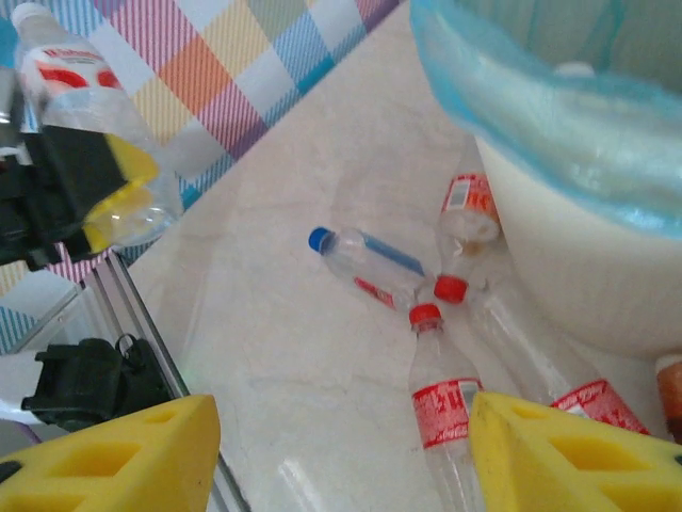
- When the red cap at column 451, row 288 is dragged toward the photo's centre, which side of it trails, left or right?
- right
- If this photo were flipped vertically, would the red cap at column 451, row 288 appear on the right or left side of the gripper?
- right
